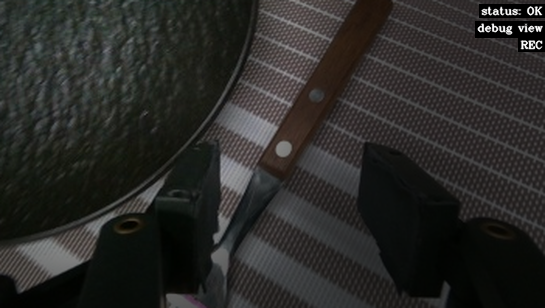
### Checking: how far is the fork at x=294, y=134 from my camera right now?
roughly 141 mm

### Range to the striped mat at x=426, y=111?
roughly 152 mm

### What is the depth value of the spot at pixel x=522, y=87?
roughly 153 mm

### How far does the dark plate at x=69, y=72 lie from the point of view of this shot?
roughly 157 mm

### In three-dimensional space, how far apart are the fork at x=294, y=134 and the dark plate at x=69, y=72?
roughly 113 mm

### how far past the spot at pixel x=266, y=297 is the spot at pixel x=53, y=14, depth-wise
roughly 31 mm

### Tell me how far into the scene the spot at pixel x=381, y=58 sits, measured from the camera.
roughly 160 mm

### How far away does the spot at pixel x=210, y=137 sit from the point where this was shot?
roughly 154 mm

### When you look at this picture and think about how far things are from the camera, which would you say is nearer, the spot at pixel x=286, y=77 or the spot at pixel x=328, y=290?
the spot at pixel x=328, y=290

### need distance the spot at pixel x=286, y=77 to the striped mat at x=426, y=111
roughly 65 mm

